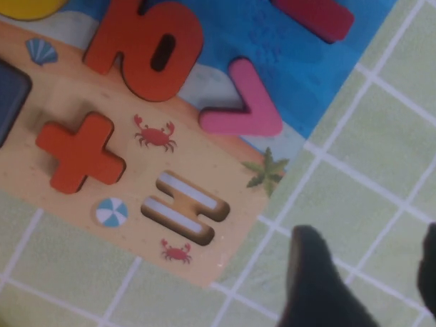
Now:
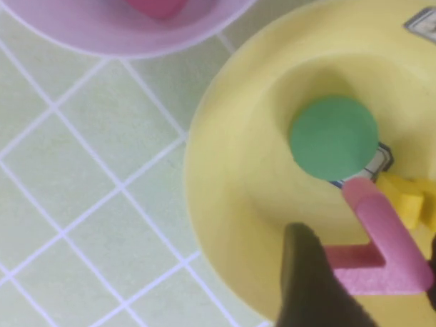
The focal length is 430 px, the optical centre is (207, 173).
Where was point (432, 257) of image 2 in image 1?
on the gripper
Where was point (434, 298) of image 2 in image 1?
on the gripper
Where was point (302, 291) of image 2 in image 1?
on the gripper
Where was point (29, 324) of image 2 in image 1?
out of view
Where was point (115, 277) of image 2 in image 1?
out of view
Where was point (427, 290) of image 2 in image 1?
on the gripper
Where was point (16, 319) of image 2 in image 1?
out of view
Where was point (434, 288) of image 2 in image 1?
on the gripper
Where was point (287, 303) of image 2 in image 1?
on the gripper
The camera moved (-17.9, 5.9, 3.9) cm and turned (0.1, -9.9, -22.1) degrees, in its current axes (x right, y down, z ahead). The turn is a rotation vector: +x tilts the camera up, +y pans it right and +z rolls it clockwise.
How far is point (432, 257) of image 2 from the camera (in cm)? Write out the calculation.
Match in image 1: it moves with the camera, so can't triangulate
Depth ≈ 11.8 cm
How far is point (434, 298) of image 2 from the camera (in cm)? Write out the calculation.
Match in image 1: it moves with the camera, so can't triangulate
Depth ≈ 11.7 cm
